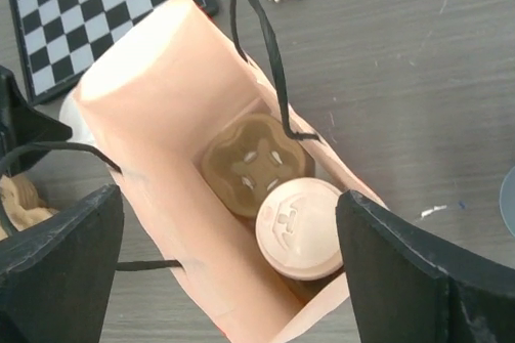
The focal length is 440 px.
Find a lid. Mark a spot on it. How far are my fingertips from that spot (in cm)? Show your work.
Where the fingertips would meet: pixel (229, 200), depth ≈ 14.9 cm
Lid: pixel (296, 222), depth ≈ 38.4 cm
Ahead = object depth - fingertip depth = 38.4 - 14.9 = 23.5 cm
Right of the fingertips ≈ 5.3 cm
Down from the fingertips ≈ 4.8 cm
Straight-line distance = √(ahead² + right² + down²) = √(23.5² + 5.3² + 4.8²) = 24.6 cm
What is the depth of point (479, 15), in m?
0.49
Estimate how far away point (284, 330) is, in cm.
24.4
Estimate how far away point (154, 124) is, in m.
0.40
